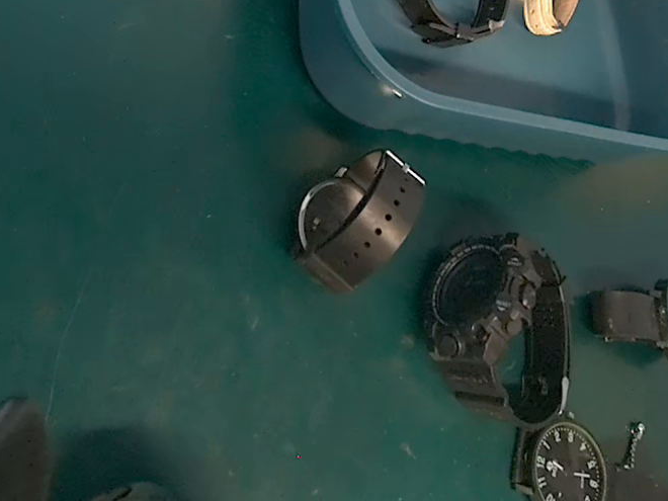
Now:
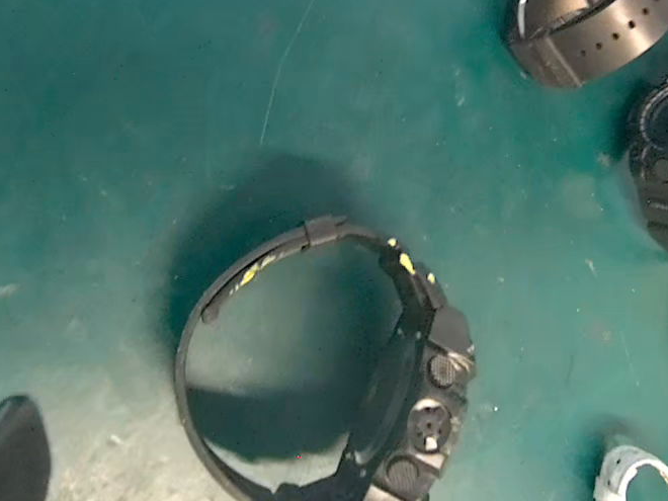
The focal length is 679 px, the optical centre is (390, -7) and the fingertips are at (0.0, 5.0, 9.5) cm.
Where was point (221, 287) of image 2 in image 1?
out of view
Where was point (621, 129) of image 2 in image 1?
[418, 306]
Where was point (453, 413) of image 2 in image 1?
out of view
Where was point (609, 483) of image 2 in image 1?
out of view
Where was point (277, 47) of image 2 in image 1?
[56, 327]
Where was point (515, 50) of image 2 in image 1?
[299, 263]
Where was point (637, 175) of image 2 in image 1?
[432, 351]
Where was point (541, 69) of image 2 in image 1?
[320, 279]
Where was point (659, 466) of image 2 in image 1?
out of view
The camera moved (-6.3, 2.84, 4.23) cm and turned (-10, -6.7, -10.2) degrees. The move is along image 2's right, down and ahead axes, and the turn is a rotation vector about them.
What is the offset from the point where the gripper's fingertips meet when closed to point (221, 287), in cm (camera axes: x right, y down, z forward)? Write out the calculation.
In image 1: out of view, so can't triangulate
Depth by eye ~ 17.9 cm
Right of the camera ~ -4.4 cm
Down from the camera ~ 7.2 cm
Offset = (right, down, depth) - fingertips = (-4.4, 7.2, 17.9) - (0.0, 5.0, 9.5) = (-4.4, 2.2, 8.4) cm
Between the fingers? no
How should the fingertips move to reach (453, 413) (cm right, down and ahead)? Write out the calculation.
In image 1: out of view, so can't triangulate
Depth by eye ~ 17.1 cm
Right of the camera ~ 1.6 cm
Down from the camera ~ 9.9 cm
Offset = (right, down, depth) - fingertips = (1.6, 9.9, 17.1) - (0.0, 5.0, 9.5) = (1.6, 4.9, 7.6) cm
Between the fingers? no
